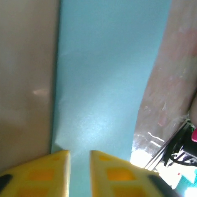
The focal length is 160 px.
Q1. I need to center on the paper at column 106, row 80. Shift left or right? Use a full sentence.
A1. Relative to my fingers, the paper at column 106, row 80 is on my right.

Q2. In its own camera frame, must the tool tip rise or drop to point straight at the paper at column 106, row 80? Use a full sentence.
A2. Going by the hand-eye camera, the hand must shift toward the paper at column 106, row 80 up.

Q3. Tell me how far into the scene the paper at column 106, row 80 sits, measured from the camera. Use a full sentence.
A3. The distance between the lens and the paper at column 106, row 80 is 3.9 inches.

